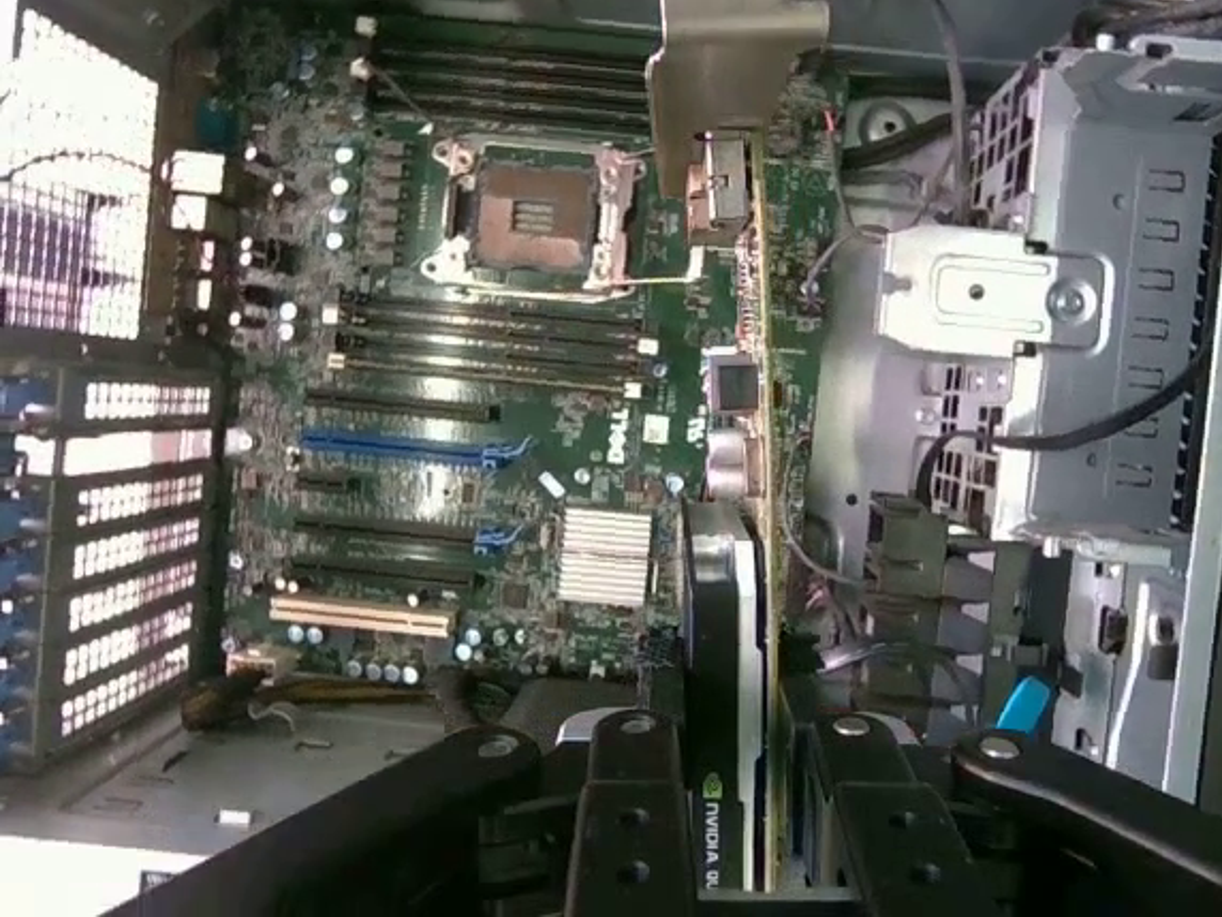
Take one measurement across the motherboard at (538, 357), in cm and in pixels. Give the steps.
Physical size ≈ 28.5 cm
Edges: (232, 344), (817, 370)
Apparent size = √((817 - 232)² + (370 - 344)²) = 586 px
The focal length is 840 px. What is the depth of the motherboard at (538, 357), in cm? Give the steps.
Distance = focal length × physical size / apparent size = 840 × 28.5 / 586 = 40.9 cm
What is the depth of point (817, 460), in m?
0.421
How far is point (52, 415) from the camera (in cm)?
30.1
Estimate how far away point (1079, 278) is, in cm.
32.4
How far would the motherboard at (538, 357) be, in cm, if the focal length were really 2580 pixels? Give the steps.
Distance = focal length × physical size / apparent size = 2580 × 28.5 / 586 = 125.5 cm
